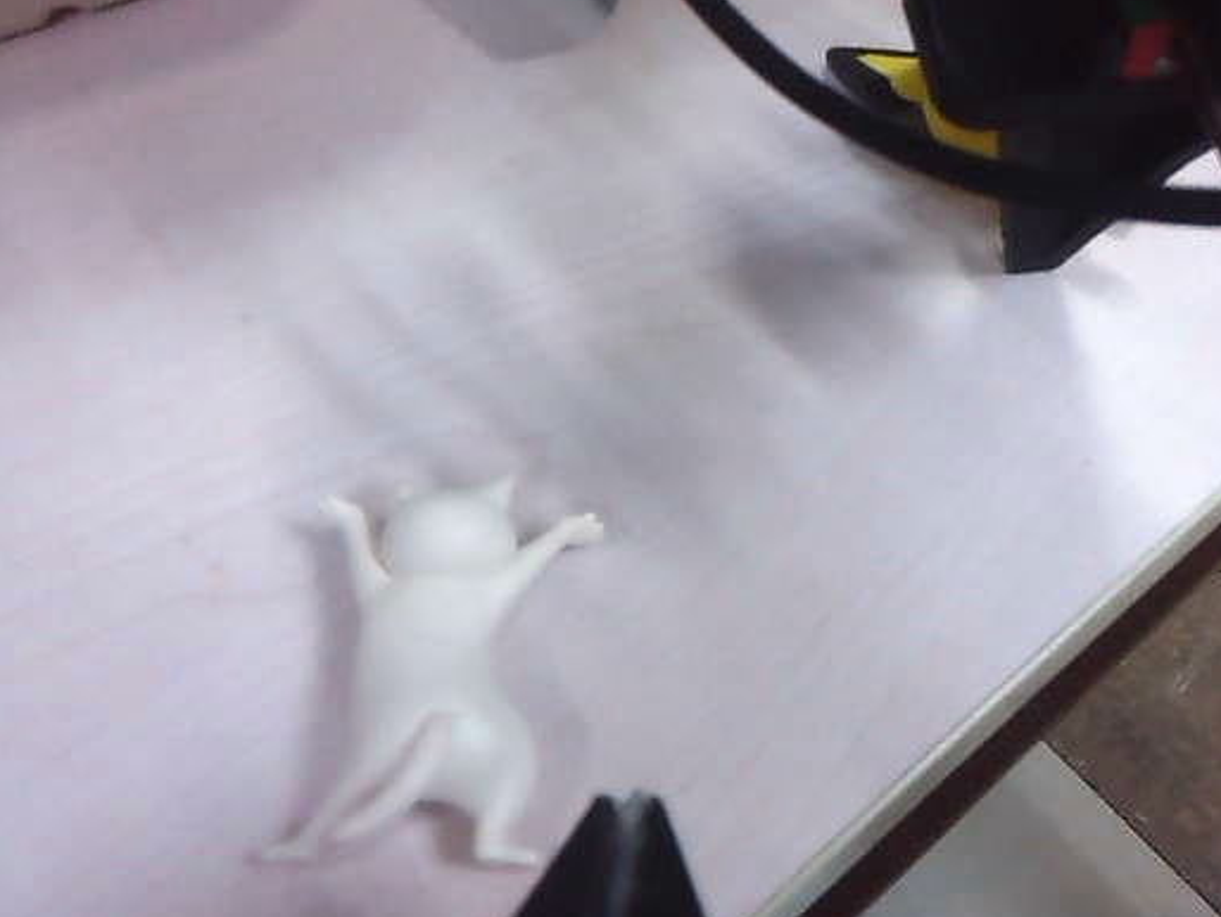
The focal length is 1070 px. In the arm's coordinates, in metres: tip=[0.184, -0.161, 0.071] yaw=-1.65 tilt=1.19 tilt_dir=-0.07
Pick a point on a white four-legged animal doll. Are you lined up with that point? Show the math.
White four-legged animal doll: at (435, 659)
Going straight down, the gripper lands: below the image
Gap right in the image ≈ -0.033 m
Gap up in the image ≈ 0.035 m
Image right, in the arm's axes = (cos(yaw), sin(yaw)) = (cos(-1.65), sin(-1.65)) = (-0.079, -0.997)
Image up, in the arm's axes = (-sin(yaw), cos(yaw)) = (0.997, -0.079)
Move = gap right * image right + gap up * image up = -0.033 * (-0.079, -0.997) + 0.035 * (0.997, -0.079) = (0.038, 0.030) m
Goal = tip + move = (0.184, -0.161) + (0.038, 0.030) = (0.222, -0.131) m
Distance to move = sqrt(0.038^2 + 0.030^2) = 0.048 m
Lined up (within 0.02 m)? 0.048 >= 0.02, so no
